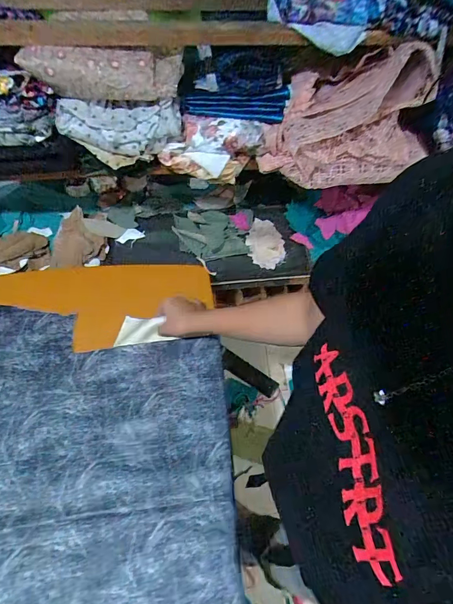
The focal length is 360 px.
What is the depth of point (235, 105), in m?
0.649
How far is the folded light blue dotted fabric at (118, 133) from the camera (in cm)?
65.4
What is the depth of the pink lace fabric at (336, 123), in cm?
67.2
